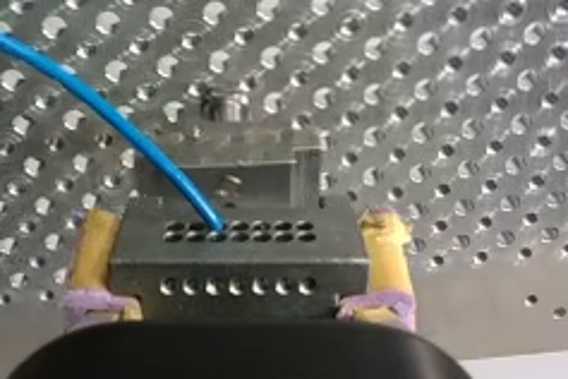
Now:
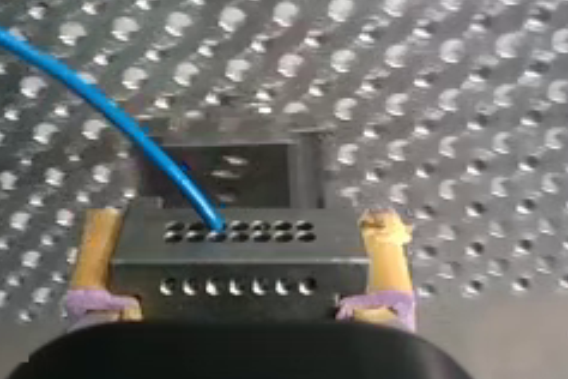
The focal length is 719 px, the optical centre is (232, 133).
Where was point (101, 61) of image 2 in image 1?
[83, 54]
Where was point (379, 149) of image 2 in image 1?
[354, 136]
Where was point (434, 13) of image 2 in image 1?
[412, 7]
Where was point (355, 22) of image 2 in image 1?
[336, 16]
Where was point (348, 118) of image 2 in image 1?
[325, 107]
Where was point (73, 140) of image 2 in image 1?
[56, 130]
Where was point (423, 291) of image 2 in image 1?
hidden
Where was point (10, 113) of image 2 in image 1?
out of view
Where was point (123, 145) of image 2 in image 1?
[107, 134]
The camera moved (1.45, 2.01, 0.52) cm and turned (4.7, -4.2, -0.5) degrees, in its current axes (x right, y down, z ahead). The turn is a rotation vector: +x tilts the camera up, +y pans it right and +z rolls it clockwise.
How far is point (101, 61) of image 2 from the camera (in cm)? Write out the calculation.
In image 1: (83, 54)
Lens distortion: small
With the camera's turn undone = (83, 54) rotated by (-4.7, 4.2, 0.5) degrees = (138, 113)
Parallax in y = 113 − 61 = 52 px
Pixels from centre = 113 − 133 = -20 px
Depth = (focal length × move down − pixels from centre × move ahead) ÷ parallax = (719 × 2.01 − (-20) × 0.52) ÷ 52 = (1445.19 − (-10.4)) ÷ 52 = 1455.59 ÷ 52 = 28.0 cm
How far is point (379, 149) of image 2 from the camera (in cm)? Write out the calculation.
In image 1: (354, 136)
Lens distortion: small
With the camera's turn undone = (354, 136) rotated by (-4.7, 4.2, 0.5) degrees = (409, 197)
Parallax in y = 197 − 149 = 48 px
Pixels from centre = 197 − 133 = 64 px
Depth = (focal length × move down − pixels from centre × move ahead) ÷ parallax = (719 × 2.01 − 64 × 0.52) ÷ 48 = (1445.19 − 33.28) ÷ 48 = 1411.91 ÷ 48 = 29.4 cm
